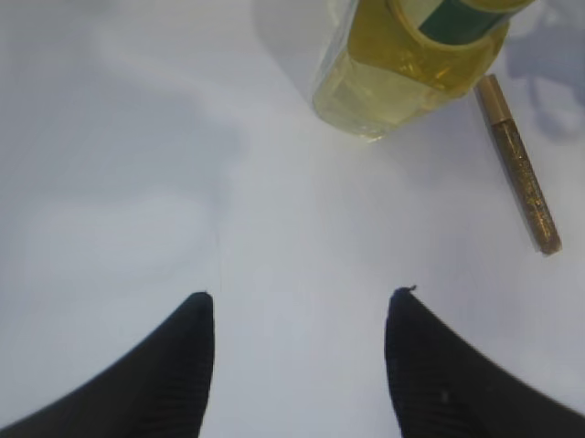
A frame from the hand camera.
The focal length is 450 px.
In camera coordinates, point <172, 67> has a depth of 29 cm.
Relative to the camera, point <441, 227> sits at a depth of 31 cm.
Along the camera's viewing axis, point <222, 86> is 29 cm out.
Measured in 3D, the distance from point <234, 237> to point <172, 67> is 12 cm.
In camera coordinates, point <234, 237> has a depth of 29 cm.
Relative to the camera, point <335, 163> sits at a depth of 30 cm.
Point <234, 286> lies at roughly 29 cm from the camera.
Point <234, 286> and point <44, 370> sit about 13 cm from each other.
